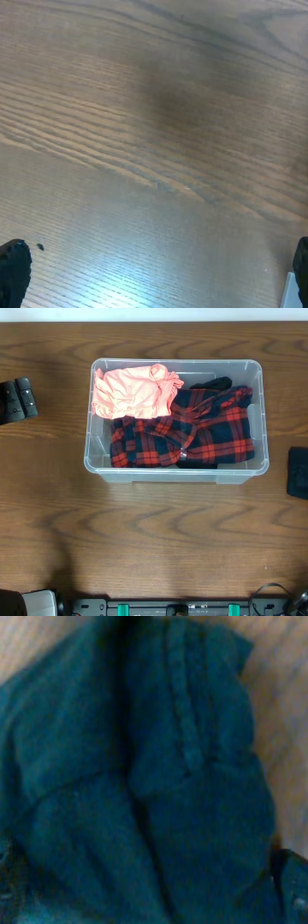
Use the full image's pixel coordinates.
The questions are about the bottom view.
Lining my fingers up with the dark cloth at (136,744) takes a sideways move of 0.4 centimetres to the left.
The gripper, to aim squarely at the dark cloth at (136,744), must move in the image up.
Along the camera's viewing axis, the dark cloth at (136,744) is 7.8 centimetres out.
